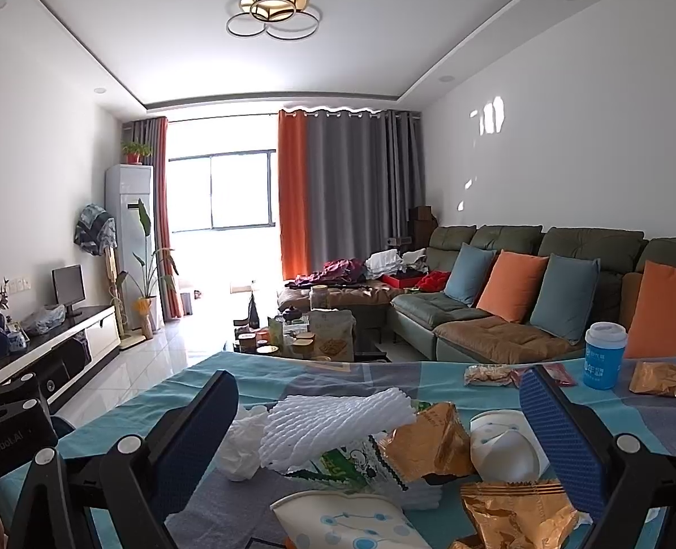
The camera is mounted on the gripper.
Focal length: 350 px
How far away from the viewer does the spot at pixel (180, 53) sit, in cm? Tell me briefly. About 222 cm from the camera.
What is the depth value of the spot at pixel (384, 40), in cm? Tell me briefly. I'd say 235 cm.
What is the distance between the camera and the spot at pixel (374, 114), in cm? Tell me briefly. It's 380 cm away.
